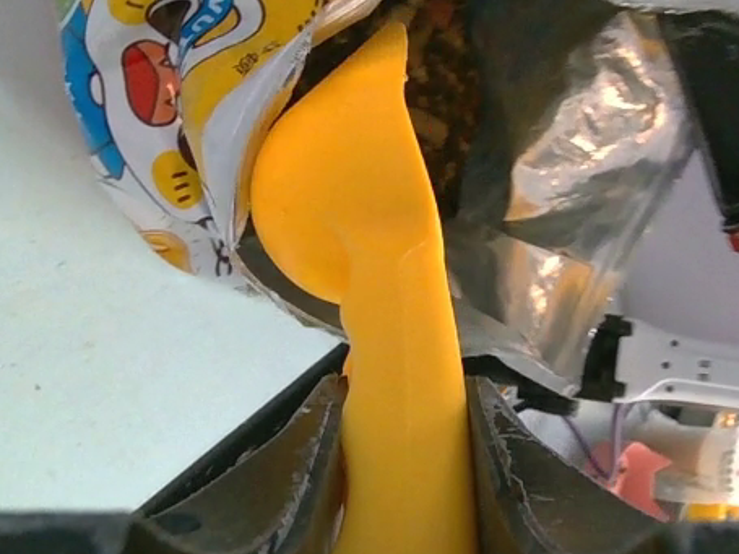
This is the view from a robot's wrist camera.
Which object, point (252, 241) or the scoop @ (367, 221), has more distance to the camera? Point (252, 241) lies farther out.
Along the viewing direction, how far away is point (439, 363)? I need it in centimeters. It's about 13 cm away.
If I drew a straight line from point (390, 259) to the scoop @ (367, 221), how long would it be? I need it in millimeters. Straight line: 14 mm.
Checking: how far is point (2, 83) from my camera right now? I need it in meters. Somewhere near 0.36 m.
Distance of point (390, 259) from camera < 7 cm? Nope
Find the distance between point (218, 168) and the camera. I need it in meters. The depth is 0.20 m.
